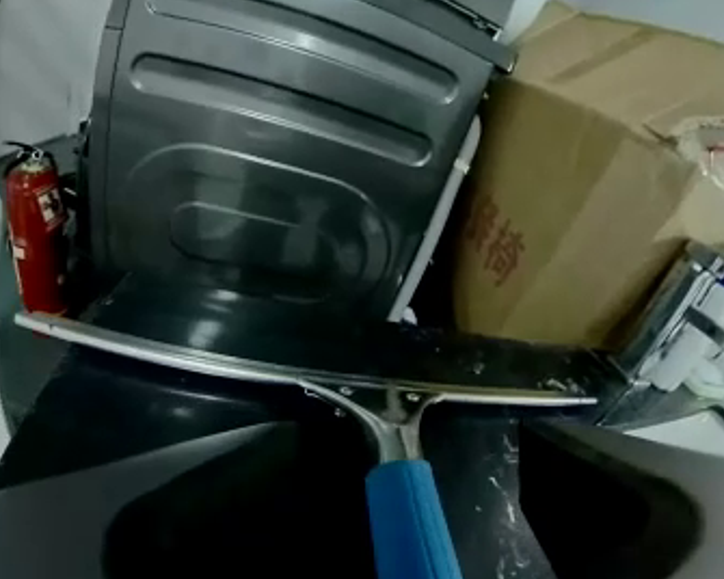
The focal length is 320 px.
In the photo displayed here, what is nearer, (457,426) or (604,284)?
(457,426)

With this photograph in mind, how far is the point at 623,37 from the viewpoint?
338 millimetres

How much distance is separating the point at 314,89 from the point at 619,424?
0.52 meters

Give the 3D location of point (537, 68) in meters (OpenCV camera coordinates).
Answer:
(0.275, -0.361, 0.413)

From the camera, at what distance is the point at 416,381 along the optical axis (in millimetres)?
170

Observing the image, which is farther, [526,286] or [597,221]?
[526,286]

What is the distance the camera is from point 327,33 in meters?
0.34

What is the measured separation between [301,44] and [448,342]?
39.4 cm

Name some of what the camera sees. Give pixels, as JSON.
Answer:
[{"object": "blue handle", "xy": [424, 571]}]

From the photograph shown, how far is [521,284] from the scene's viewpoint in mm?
419

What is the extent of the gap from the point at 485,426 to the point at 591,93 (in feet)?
1.36

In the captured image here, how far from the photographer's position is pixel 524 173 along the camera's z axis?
0.42 meters

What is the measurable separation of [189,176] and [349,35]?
290mm

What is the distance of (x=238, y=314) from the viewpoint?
0.18 metres

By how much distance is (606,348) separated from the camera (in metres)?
0.35

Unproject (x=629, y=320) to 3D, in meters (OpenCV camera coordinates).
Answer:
(0.326, 0.044, 0.323)

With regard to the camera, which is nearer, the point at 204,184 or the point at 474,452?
the point at 474,452

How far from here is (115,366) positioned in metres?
0.15
